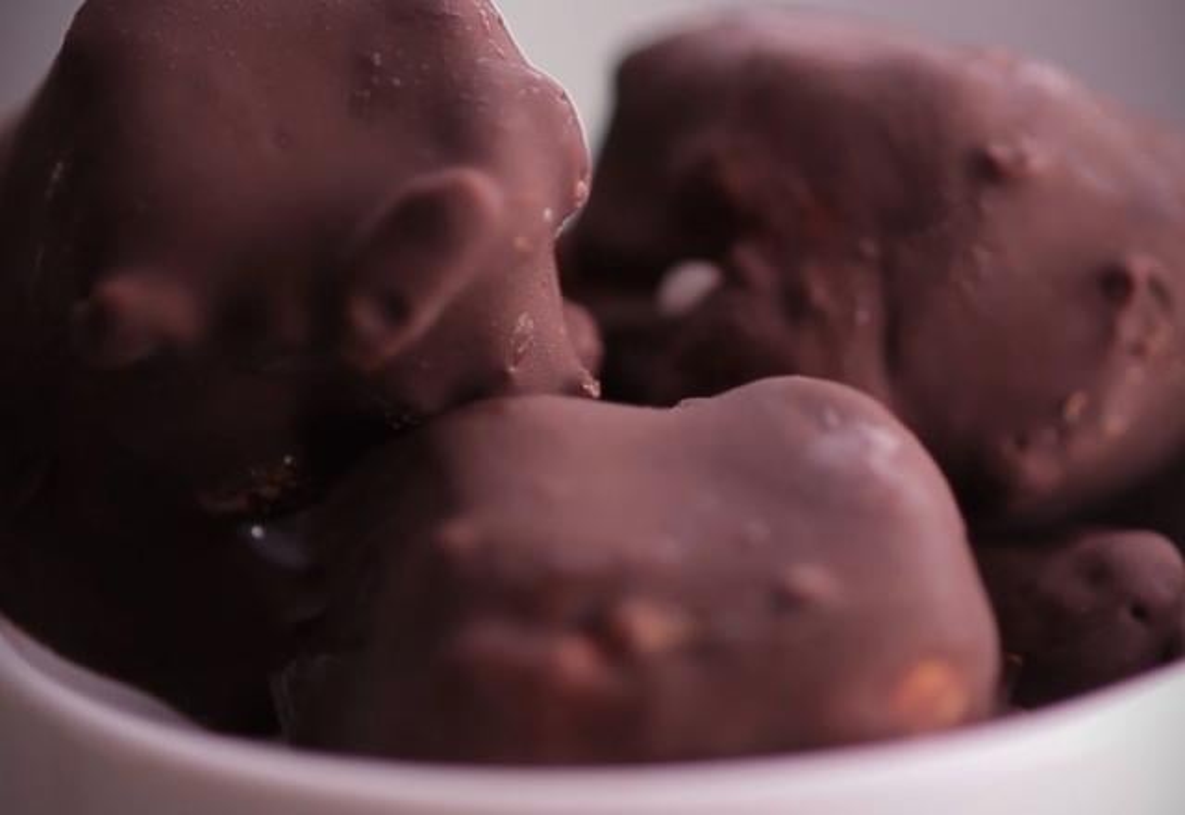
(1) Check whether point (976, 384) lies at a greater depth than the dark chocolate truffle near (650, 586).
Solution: Yes.
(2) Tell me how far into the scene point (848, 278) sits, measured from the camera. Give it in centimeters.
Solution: Close to 19.3 cm.
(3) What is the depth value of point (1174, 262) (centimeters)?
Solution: Approximately 19.4 cm.
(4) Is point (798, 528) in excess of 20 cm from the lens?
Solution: No.
